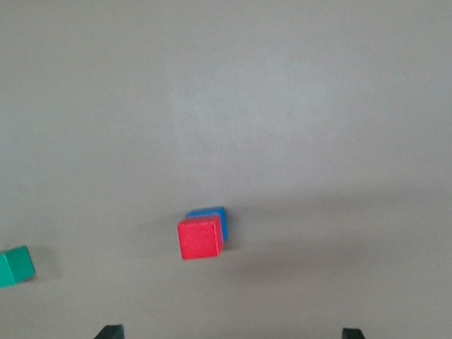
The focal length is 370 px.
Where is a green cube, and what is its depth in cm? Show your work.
Pixel: (5, 268)
Edge pixels: (0, 252), (10, 285)
Size in pixels = √((10 - 0)² + (285 - 252)²) = 34 px
True size ≈ 5.1 cm
Distance = focal length · true size / size in pixels = 370 · 5.1 / 34 = 55.5 cm
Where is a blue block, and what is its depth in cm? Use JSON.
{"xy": [211, 211], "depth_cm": 53.1}
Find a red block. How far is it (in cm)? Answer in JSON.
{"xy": [199, 233], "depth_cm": 47.4}
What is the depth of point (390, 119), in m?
0.54
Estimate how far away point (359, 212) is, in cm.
56.5
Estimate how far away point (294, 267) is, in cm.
58.0
